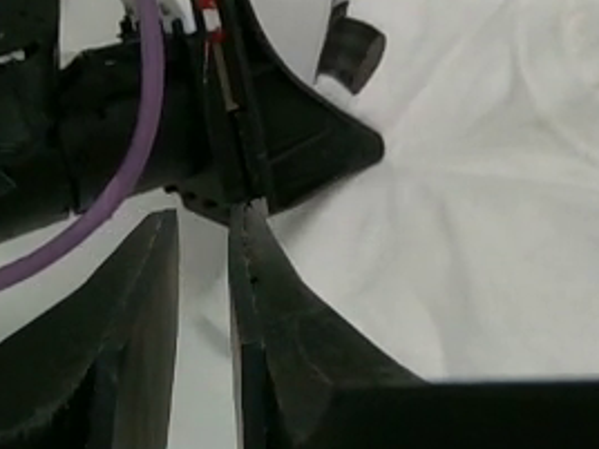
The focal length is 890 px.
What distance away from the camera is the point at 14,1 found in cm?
26.2

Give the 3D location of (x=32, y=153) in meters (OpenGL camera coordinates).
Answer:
(-0.093, 0.025, -0.302)

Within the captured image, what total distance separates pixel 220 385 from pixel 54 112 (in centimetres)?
18.9

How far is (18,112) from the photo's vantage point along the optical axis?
272 millimetres

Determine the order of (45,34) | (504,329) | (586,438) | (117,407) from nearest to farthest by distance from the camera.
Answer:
1. (586,438)
2. (117,407)
3. (45,34)
4. (504,329)

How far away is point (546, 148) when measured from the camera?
0.431m

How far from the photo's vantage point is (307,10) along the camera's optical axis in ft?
1.628

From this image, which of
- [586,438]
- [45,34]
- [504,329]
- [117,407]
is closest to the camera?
[586,438]

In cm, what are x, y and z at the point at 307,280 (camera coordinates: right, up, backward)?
(0.3, -2.6, -44.2)

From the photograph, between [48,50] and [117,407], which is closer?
[117,407]

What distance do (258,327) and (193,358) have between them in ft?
1.182

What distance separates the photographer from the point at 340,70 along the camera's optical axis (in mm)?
434

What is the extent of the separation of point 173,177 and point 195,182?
1.4cm

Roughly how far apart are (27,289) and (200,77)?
20.9 centimetres

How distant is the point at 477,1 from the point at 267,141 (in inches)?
6.36

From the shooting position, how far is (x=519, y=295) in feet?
1.354

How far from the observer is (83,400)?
0.074 metres

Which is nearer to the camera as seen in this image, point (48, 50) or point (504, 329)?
point (48, 50)

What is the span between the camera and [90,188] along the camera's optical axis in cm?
32.8

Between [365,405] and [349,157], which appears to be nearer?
[365,405]

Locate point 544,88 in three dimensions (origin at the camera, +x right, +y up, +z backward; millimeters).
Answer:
(120, 68, -441)

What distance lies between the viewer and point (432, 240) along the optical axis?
432 millimetres

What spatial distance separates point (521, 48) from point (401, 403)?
1.448ft
